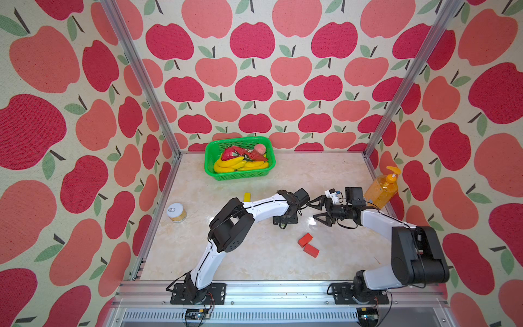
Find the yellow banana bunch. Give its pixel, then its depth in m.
(233, 164), 1.064 m
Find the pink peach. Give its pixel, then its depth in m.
(261, 148), 1.156 m
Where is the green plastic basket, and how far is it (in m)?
(215, 147), 1.153 m
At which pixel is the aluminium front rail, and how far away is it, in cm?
(416, 308), 77.7 cm
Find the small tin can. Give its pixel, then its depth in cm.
(176, 211), 91.8 cm
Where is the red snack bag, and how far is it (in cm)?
(234, 152), 110.1 cm
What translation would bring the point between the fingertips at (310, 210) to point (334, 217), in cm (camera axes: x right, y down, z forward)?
7.9, 1.2, -7.5
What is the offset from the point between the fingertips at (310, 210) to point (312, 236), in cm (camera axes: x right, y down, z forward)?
0.9, 11.5, 0.2
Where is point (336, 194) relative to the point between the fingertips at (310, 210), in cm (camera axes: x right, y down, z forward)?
11.4, -7.5, -1.2
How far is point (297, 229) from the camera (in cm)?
92.0
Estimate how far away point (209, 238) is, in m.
0.58
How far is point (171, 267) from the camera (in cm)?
82.1
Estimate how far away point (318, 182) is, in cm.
110.2
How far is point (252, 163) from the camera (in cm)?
109.1
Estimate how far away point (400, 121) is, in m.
0.98
